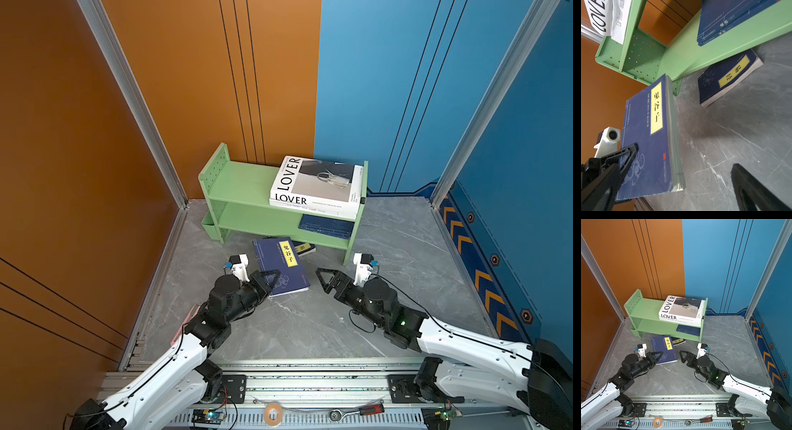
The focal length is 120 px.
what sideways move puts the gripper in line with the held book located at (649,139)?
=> 4.1 centimeters to the left
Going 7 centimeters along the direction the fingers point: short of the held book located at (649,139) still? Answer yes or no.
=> yes
